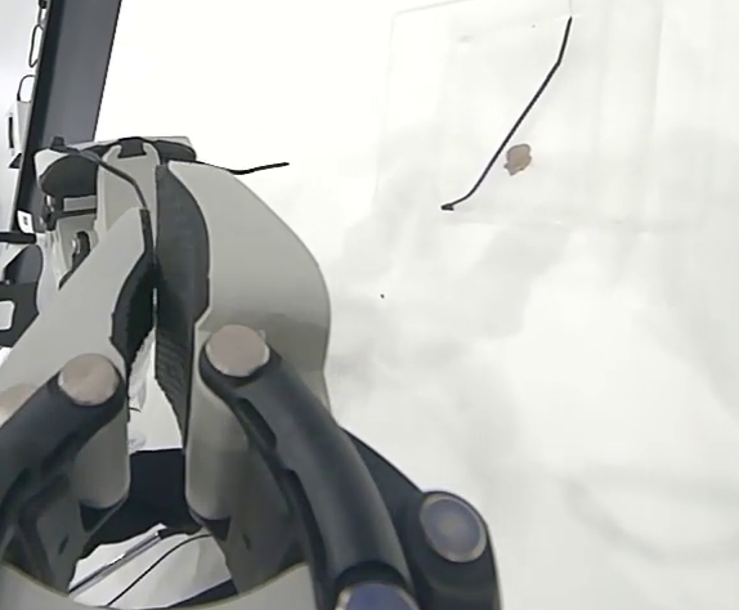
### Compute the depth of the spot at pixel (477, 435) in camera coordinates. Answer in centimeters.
32.7 centimeters

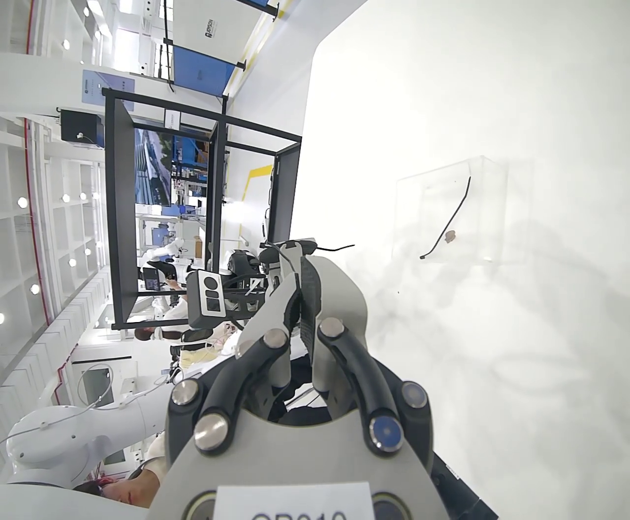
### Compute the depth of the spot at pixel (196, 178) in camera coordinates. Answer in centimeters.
330.1 centimeters

